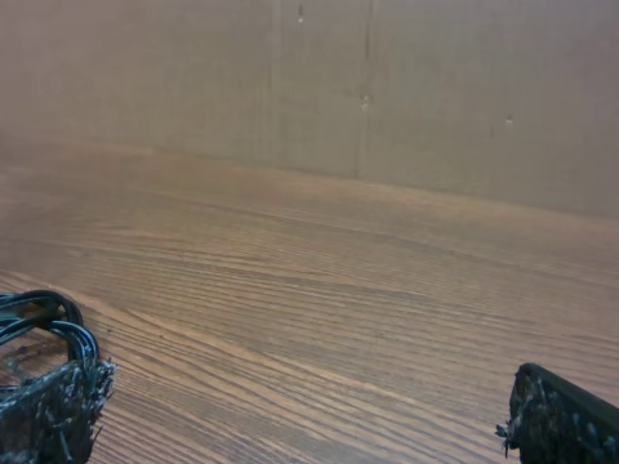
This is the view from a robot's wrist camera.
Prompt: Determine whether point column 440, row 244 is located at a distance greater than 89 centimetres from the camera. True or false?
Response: false

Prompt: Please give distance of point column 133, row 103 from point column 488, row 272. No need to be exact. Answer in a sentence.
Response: The distance separating point column 133, row 103 and point column 488, row 272 is roughly 65 centimetres.

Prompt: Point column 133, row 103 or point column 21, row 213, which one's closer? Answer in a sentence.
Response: Of point column 21, row 213 and point column 133, row 103, the shallower in depth is point column 21, row 213.

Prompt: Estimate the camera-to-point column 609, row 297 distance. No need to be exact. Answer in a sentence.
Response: Point column 609, row 297 lies at roughly 40 centimetres from the camera.

